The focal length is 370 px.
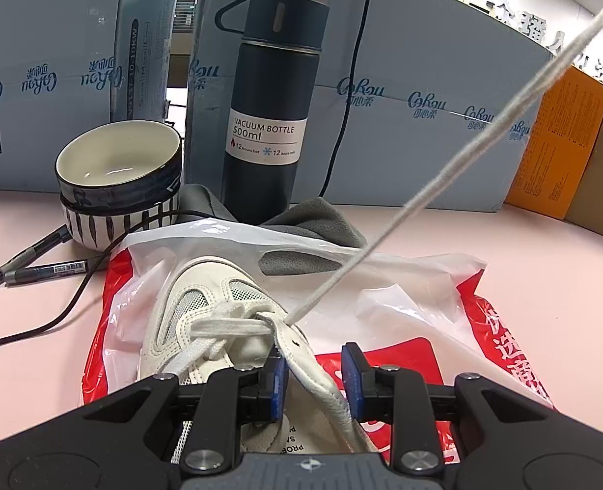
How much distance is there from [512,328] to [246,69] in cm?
32.8

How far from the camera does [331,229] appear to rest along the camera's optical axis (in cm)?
29.6

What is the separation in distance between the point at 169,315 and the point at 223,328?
0.113 ft

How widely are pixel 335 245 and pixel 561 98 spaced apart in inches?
20.87

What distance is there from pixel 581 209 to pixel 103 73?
0.816m

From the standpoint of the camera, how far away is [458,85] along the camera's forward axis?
39.1 cm

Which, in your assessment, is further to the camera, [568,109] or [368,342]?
[568,109]

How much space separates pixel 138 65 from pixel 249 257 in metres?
0.274

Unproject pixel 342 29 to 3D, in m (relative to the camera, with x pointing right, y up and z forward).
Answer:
(0.039, 0.217, 0.323)

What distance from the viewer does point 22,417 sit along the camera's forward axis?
151mm

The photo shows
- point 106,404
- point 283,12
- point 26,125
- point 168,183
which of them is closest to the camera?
point 106,404

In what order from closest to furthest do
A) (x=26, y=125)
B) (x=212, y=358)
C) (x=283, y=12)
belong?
1. (x=212, y=358)
2. (x=283, y=12)
3. (x=26, y=125)

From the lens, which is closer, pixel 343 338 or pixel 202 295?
pixel 202 295

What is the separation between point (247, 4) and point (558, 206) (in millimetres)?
644

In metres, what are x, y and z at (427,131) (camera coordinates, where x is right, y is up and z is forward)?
(0.154, 0.141, 0.418)

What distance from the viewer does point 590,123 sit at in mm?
491

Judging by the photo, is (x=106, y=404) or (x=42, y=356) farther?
(x=42, y=356)

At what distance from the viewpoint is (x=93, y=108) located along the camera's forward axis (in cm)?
32.2

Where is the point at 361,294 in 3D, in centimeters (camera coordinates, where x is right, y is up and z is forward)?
(4.5, -3.8, 27.6)

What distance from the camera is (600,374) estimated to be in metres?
0.257

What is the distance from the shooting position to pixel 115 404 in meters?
0.076

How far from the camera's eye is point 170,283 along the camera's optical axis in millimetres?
202

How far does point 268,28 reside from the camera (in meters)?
0.243
